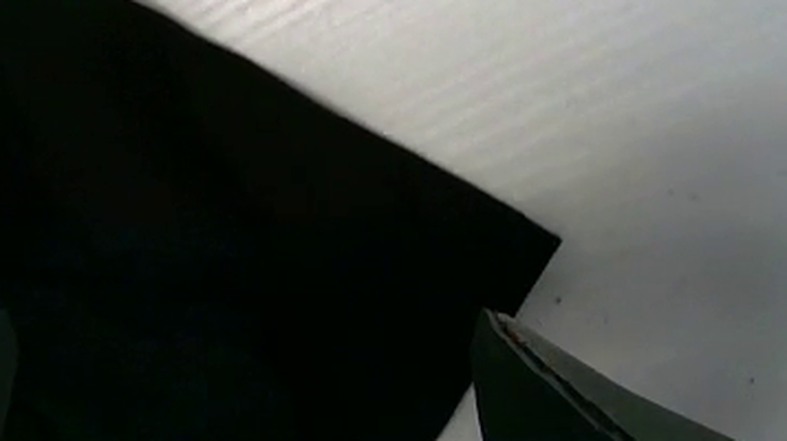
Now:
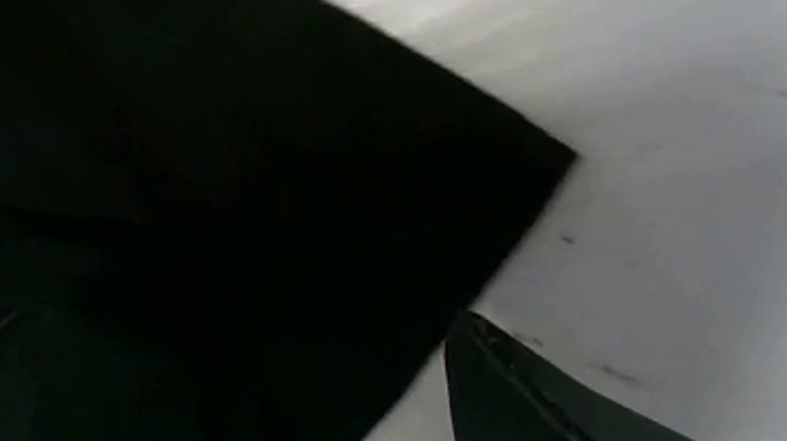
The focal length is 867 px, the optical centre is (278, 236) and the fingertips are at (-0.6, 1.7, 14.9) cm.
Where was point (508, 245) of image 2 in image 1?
[518, 300]
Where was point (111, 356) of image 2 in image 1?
[236, 397]
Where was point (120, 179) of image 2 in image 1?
[251, 263]
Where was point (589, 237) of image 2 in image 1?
[574, 299]
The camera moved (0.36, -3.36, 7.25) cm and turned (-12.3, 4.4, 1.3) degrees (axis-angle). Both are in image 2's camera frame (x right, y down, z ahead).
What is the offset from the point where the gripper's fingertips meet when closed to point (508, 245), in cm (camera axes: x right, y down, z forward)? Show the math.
In image 1: (518, 300)
Lens distortion: small
Without the rotation = (518, 300) rotated by (12.3, -4.4, -1.3) degrees = (448, 109)
Shift in y = 109 − 245 = -136 px
Pixels from centre = 109 − 236 = -127 px
Depth = (focal length × move down − pixels from centre × move ahead) / shift = (867 × (-3.36) − (-127) × 7.25) / (-136) = (-2913.12 − (-920.75)) / (-136) = -1992.37 / (-136) = 14.6 cm
Right of the camera = (x − centre x) × depth / focal length = (508 − 278) × 14.6 / 867 = 3.9 cm
Down from the camera = (y − centre y) × depth / focal length = (245 − 236) × 14.6 / 867 = 0.2 cm
From the fingertips = (right, down, depth) − fingertips = (3.9, 0.2, 14.6) − (-0.6, 1.7, 14.9) = (4.5, -1.5, -0.3) cm
If I closed now, would that point be between the fingertips? maybe
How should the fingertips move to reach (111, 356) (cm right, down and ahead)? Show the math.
In image 1: (236, 397)
Lens distortion: small
Without the rotation = (236, 397) rotated by (12.3, -4.4, -1.3) degrees = (171, 211)
Shift in y = 211 − 356 = -145 px
Pixels from centre = 211 − 236 = -25 px
Depth = (focal length × move down − pixels from centre × move ahead) / shift = (867 × (-3.36) − (-25) × 7.25) / (-145) = (-2913.12 − (-181.25)) / (-145) = -2731.87 / (-145) = 18.8 cm
Right of the camera = (x − centre x) × depth / focal length = (111 − 278) × 18.8 / 867 = -3.6 cm
Down from the camera = (y − centre y) × depth / focal length = (356 − 236) × 18.8 / 867 = 2.6 cm
From the fingertips = (right, down, depth) − fingertips = (-3.6, 2.6, 18.8) − (-0.6, 1.7, 14.9) = (-3.0, 0.9, 3.9) cm
If I closed now, would that point be between the fingertips? no
